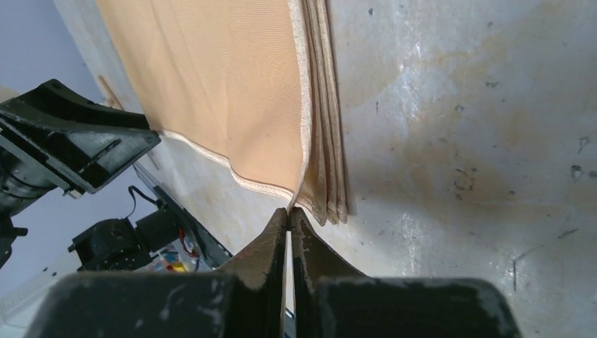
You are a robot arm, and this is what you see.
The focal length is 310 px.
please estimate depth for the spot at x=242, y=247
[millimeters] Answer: ~326 millimeters.
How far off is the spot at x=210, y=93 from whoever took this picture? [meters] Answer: ~0.197 meters.
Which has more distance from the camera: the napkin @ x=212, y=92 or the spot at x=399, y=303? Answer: The napkin @ x=212, y=92.
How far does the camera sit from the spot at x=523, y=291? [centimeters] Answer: ~9.1 centimeters.
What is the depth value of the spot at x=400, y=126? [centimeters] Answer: ~9.9 centimeters.
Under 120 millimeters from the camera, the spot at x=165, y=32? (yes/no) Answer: No.
